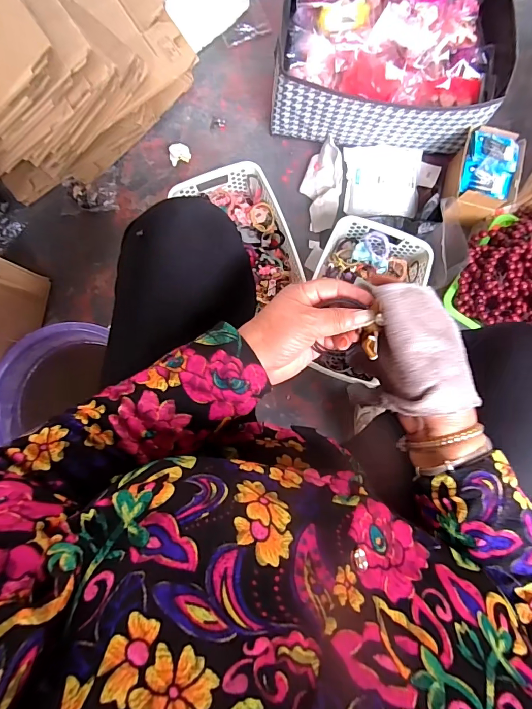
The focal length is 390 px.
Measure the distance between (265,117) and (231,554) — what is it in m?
0.900

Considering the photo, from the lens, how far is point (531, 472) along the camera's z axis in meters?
0.383

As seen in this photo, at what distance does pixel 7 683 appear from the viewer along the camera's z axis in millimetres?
128

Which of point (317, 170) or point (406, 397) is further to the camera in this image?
point (317, 170)

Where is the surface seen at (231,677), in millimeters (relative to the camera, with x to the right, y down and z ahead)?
(-14, 127, 160)

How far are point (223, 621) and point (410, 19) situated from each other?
0.992m

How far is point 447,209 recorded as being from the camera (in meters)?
0.737

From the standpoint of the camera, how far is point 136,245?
1.228 ft

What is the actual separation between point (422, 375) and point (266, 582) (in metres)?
0.184

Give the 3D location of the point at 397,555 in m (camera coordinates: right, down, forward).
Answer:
(0.078, 0.120, 0.240)

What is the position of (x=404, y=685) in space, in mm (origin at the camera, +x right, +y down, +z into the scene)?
(62, 149, 183)

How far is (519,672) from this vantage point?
206 mm

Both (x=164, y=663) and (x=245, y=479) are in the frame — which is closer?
(x=164, y=663)

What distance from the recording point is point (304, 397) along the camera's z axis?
79.6 cm

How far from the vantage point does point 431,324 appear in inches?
12.17

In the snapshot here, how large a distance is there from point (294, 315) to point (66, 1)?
93.4cm

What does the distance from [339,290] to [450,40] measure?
2.388 feet

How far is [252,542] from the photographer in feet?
0.698

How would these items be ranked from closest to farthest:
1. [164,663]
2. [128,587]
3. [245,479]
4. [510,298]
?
[164,663] < [128,587] < [245,479] < [510,298]

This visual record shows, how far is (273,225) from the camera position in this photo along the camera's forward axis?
0.761 meters

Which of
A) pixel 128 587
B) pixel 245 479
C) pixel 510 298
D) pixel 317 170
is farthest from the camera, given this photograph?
pixel 317 170

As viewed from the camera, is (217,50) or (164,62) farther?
(217,50)

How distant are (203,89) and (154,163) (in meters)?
0.211
